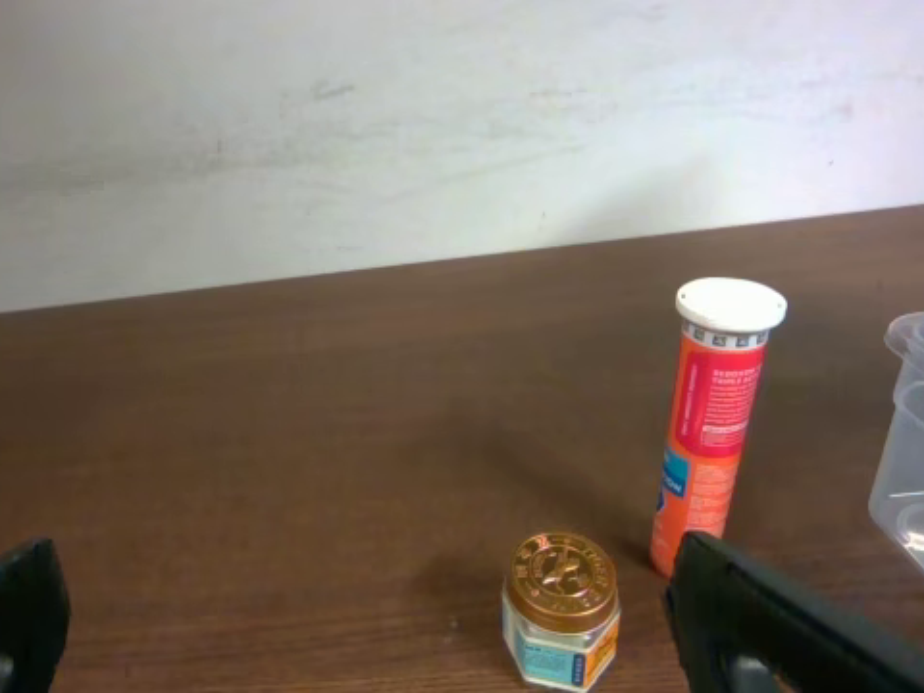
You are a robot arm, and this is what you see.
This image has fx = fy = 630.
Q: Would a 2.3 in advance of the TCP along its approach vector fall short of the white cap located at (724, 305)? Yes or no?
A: Yes
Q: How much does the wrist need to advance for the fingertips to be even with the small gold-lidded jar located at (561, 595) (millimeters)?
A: 88 mm
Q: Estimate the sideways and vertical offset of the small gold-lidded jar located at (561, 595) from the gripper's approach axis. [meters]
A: Right 0.066 m; down 0.103 m
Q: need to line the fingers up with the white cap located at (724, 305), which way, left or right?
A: Right
